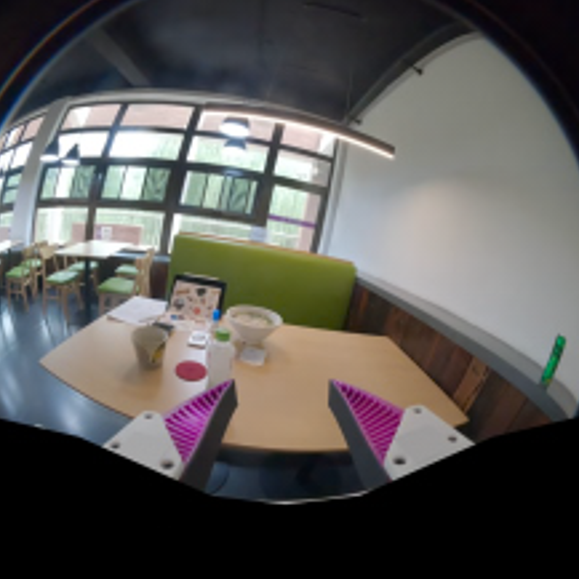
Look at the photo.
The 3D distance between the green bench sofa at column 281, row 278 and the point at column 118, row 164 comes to 3.29 m.
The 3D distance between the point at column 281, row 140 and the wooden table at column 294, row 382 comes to 3.49 m.
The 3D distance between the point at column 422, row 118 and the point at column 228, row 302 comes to 2.07 m.
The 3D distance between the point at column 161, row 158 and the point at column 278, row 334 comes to 3.31 m.
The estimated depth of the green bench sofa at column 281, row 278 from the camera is 1.58 m.
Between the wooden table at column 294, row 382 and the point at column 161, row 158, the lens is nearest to the wooden table at column 294, row 382.
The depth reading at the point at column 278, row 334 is 0.94 m.
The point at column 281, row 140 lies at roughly 3.02 m from the camera.
